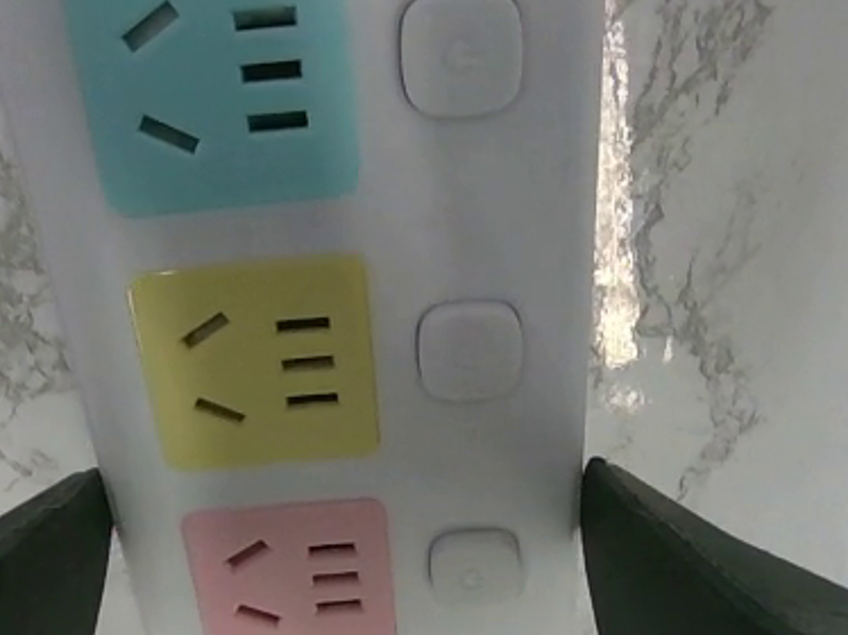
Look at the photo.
Operator: If you were aiming the camera, would you swing it right or left to put the yellow outlet dead centre?
Robot: left
Operator: If a gradient fades the image to black at its top edge, which of the yellow outlet or the socket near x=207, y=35 would be dimmed more?
Robot: the socket
